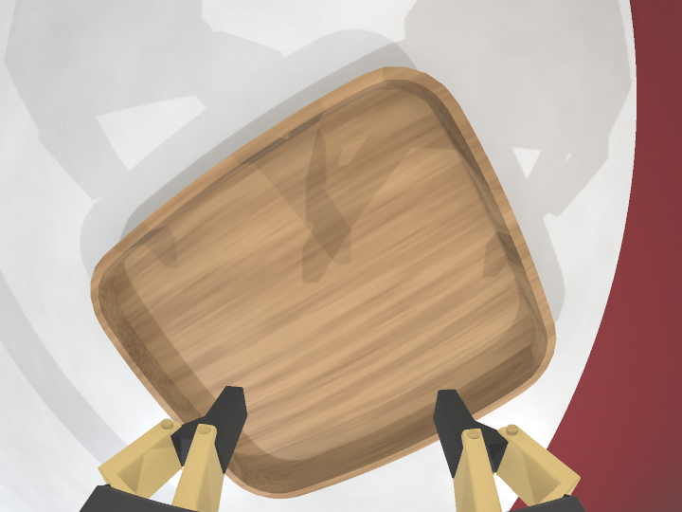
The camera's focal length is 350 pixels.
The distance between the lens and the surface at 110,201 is 162 mm.
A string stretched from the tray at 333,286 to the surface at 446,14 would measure 154 mm.
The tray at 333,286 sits 170 mm from the camera.
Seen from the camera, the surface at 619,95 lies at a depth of 149 mm.
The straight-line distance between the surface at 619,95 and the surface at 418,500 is 313 mm.
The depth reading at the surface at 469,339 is 178 mm.
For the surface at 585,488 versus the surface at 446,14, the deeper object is the surface at 585,488.
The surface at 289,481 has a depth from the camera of 193 mm.
